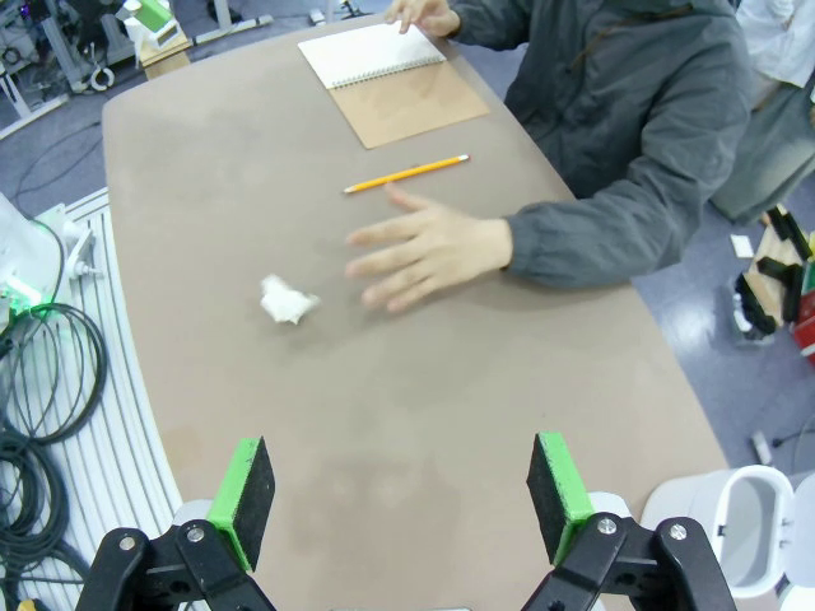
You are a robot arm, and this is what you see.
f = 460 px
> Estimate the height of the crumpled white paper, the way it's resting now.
0.6 inches
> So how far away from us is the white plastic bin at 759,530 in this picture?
14.4 inches
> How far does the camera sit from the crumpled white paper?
19.1 inches
